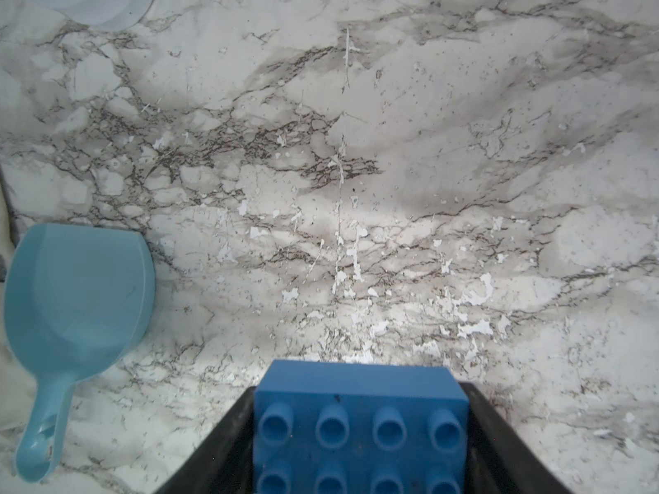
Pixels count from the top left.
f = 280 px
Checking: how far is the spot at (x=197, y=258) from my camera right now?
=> around 26.6 cm
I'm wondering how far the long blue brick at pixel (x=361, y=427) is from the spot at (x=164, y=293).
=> around 26.6 cm
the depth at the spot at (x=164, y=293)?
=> around 27.5 cm
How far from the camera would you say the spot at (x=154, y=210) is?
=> around 27.5 cm
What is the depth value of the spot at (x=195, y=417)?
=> around 27.1 cm
